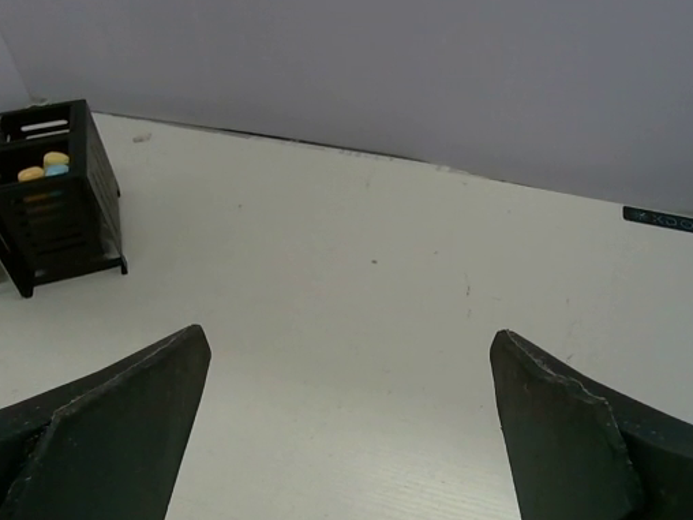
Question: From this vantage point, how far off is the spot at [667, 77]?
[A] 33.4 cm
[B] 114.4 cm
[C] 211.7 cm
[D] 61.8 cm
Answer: D

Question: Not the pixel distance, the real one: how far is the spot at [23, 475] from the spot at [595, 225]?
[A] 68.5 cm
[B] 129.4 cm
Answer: A

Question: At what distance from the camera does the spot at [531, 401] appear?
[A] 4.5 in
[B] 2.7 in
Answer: A

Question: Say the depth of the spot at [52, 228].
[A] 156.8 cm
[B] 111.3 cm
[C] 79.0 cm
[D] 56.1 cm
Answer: D

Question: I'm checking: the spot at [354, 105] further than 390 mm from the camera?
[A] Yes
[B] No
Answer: A

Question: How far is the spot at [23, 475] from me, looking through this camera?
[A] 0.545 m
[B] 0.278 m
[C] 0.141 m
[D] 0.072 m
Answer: D

